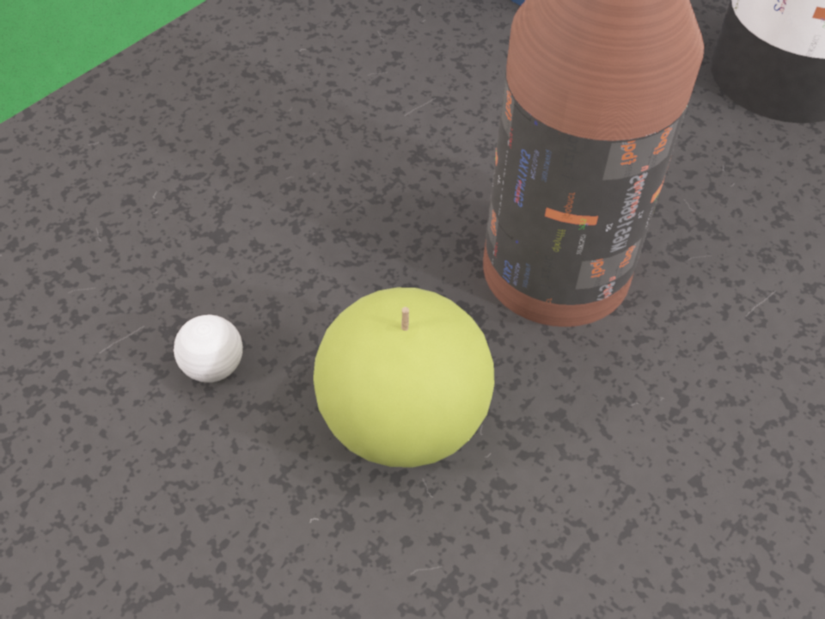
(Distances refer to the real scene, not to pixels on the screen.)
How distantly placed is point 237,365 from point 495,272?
0.371 ft

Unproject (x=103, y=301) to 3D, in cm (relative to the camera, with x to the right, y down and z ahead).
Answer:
(-13.1, -0.3, 40.5)

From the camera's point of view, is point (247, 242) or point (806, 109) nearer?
point (247, 242)

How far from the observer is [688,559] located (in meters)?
0.340

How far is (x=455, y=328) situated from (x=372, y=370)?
0.033 m

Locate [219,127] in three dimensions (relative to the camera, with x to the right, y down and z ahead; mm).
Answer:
(-95, -89, 471)

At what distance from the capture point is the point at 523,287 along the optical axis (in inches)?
15.33

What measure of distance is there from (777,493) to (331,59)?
0.306 meters

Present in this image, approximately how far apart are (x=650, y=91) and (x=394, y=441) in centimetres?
14.1

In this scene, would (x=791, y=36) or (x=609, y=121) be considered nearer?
(x=609, y=121)

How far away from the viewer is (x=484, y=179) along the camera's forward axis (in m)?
0.453

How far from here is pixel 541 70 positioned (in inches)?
12.19

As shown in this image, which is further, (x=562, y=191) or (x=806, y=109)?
(x=806, y=109)

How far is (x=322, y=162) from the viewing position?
45.8cm

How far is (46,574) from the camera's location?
0.332 meters

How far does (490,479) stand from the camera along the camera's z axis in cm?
35.7

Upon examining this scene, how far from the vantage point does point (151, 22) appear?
1.915 m
